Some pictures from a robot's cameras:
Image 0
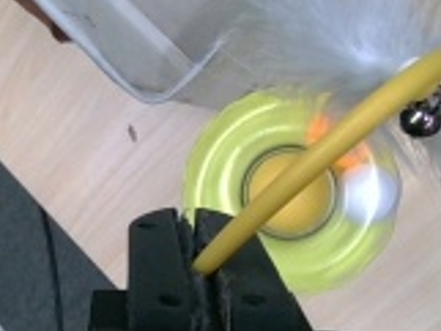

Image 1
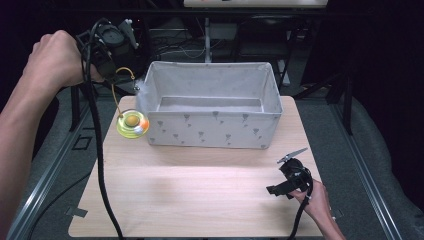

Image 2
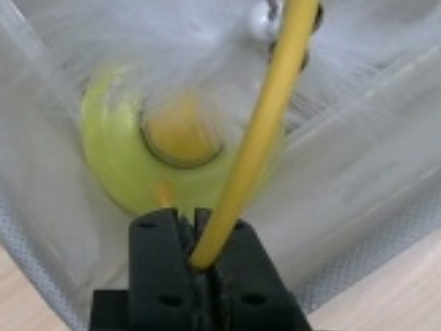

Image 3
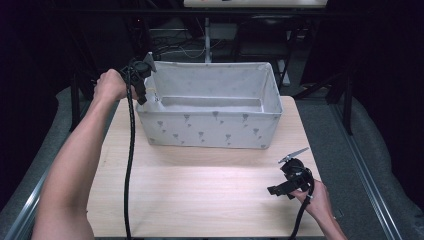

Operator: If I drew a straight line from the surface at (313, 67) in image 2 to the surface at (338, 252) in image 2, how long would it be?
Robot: 19.4 centimeters
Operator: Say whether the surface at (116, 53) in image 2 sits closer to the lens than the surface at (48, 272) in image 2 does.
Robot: No
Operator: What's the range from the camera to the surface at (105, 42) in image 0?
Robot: 34.5 centimeters
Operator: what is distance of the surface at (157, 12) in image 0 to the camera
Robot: 49.9 centimeters
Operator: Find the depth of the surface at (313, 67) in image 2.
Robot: 31.1 centimeters
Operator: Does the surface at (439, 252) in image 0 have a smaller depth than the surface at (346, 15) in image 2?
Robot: No
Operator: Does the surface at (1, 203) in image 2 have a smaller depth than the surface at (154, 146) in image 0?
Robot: Yes
